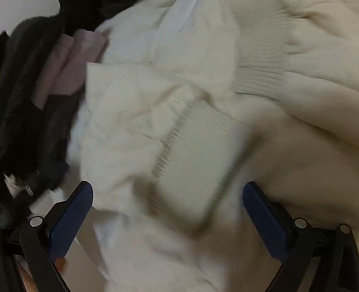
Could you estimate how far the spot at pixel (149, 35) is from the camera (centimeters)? 28.1 centimeters.
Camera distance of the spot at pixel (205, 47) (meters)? 0.183 meters.
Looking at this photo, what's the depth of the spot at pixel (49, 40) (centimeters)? 21.5 centimeters.
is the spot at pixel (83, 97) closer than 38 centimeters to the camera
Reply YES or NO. YES.
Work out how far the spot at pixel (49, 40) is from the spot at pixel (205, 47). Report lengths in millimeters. 257 millimeters.
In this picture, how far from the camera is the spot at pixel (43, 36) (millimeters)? 201 millimeters.
